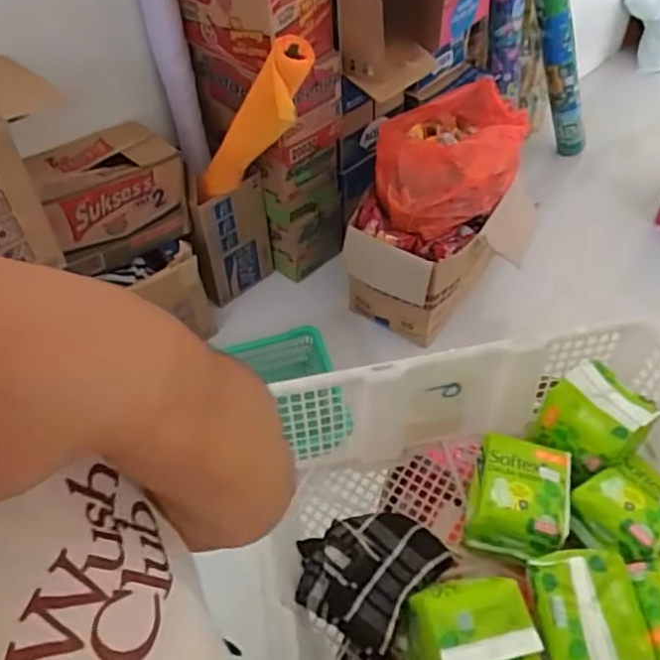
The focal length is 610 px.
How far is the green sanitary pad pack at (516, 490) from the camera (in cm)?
66.2
